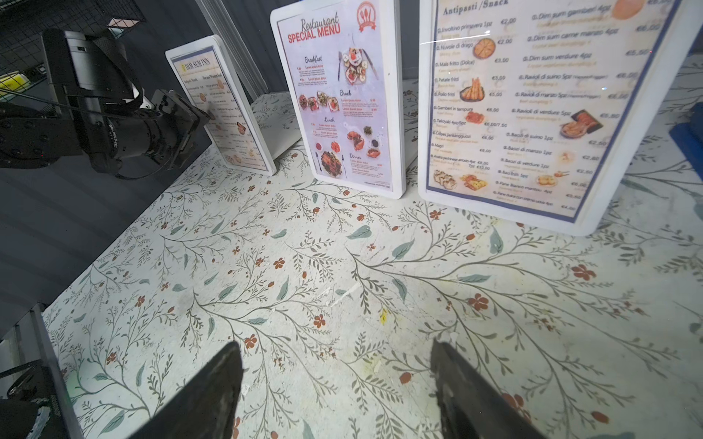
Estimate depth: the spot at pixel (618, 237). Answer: ~22.6 centimetres.
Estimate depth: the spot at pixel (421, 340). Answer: ~23.0 centimetres.
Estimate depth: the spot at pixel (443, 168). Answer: ~28.2 centimetres.
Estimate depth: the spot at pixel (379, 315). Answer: ~25.8 centimetres.
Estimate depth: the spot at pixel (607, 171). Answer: ~19.9 centimetres.
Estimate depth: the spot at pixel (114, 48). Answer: ~28.0 centimetres.
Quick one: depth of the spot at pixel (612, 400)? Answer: ~17.0 centimetres.
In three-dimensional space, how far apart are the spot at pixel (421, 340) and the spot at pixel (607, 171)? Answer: ~20.2 centimetres.
